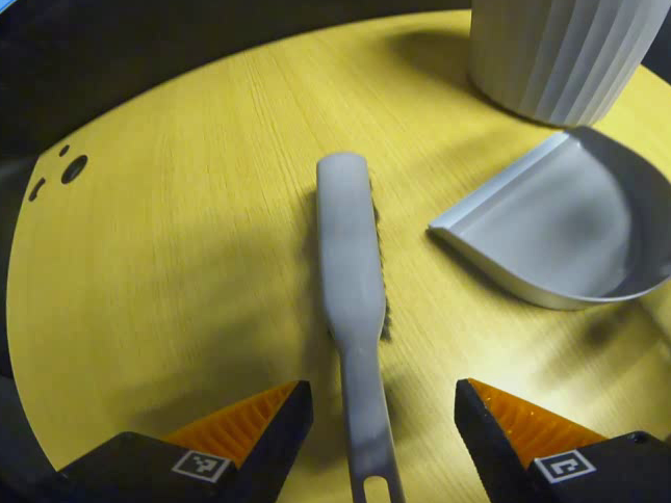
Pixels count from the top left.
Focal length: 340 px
Input: distance camera the dustpan seen at column 562, row 221
Options: 0.21 m | 0.37 m | 0.66 m
Output: 0.21 m
Input: distance camera the surface at column 556, row 194
Options: 0.22 m | 0.09 m | 0.14 m | 0.06 m
Output: 0.22 m
Input: distance camera the surface at column 334, row 140
Options: 0.29 m | 0.20 m | 0.14 m | 0.10 m
Output: 0.29 m
Input: distance camera the surface at column 179, row 117
Options: 0.61 m | 0.34 m
Output: 0.34 m
Input: distance camera the surface at column 528, row 343
Options: 0.18 m | 0.09 m | 0.04 m
Output: 0.18 m
Input: distance camera the surface at column 192, row 389
Options: 0.12 m | 0.20 m | 0.33 m | 0.08 m
Output: 0.20 m
